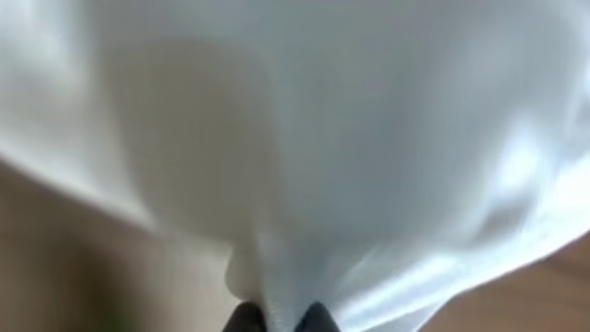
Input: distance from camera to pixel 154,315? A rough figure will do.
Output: 0.24 metres.
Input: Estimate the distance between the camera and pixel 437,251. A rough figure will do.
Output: 0.22 metres.
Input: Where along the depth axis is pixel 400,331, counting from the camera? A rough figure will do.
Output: 0.25 metres.
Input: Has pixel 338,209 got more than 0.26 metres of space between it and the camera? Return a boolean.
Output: False
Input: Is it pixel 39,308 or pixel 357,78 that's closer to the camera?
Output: Pixel 357,78.
